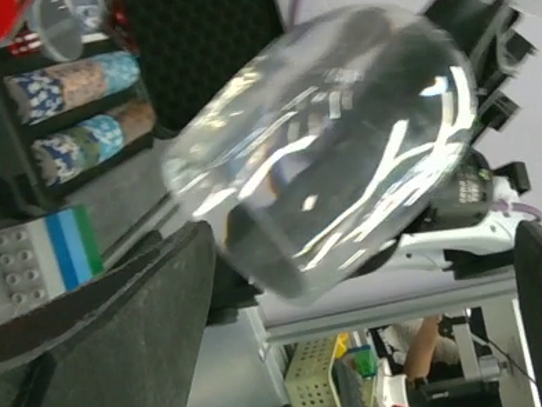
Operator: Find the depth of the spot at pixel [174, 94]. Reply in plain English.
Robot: About 27.6 inches from the camera.
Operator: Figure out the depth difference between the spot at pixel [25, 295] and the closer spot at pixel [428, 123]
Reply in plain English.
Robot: Roughly 14.3 inches farther from the camera.
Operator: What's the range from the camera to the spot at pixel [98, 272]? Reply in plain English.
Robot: The camera is 22.6 inches from the spot at pixel [98, 272].
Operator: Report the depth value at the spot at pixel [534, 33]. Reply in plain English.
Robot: I'd say 29.0 inches.
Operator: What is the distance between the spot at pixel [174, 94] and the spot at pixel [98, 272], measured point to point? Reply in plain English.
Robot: It's about 9.0 inches.
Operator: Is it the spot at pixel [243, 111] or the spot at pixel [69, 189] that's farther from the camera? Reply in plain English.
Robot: The spot at pixel [69, 189] is deeper.
